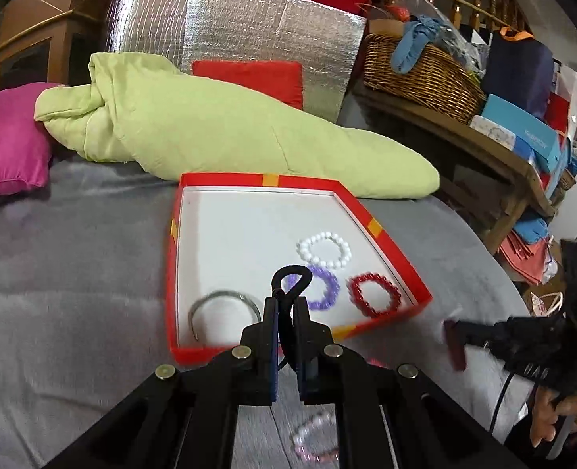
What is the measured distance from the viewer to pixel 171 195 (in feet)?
1.125

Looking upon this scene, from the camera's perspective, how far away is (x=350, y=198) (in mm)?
391

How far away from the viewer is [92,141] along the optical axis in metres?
0.266

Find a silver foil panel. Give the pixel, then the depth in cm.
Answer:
(234, 36), 66.1 cm

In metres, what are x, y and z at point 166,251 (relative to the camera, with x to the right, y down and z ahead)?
(-0.138, 0.018, 0.251)

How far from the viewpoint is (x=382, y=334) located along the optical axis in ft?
0.725

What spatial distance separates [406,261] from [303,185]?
0.211 meters

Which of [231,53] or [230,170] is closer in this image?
[230,170]

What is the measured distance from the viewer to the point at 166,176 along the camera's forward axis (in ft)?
1.119

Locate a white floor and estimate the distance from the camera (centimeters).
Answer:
(241, 223), 31.0 centimeters

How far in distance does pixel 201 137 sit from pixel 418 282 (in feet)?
1.155

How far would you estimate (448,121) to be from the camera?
54.5cm

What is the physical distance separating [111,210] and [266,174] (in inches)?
9.78

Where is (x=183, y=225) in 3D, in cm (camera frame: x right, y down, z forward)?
(-13.0, -1.2, 28.2)

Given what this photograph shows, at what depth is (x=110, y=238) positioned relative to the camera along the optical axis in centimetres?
24.3

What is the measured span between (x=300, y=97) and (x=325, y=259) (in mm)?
780

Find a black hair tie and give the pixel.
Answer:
[291,279]

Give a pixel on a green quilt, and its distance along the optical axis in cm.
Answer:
[222, 127], 33.1 cm

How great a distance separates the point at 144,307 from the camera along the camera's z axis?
0.189 meters

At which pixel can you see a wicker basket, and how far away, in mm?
[420, 72], 559 mm

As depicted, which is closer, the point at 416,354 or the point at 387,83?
the point at 416,354

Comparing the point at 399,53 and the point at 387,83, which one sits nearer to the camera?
the point at 399,53

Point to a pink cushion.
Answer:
(4, 139)
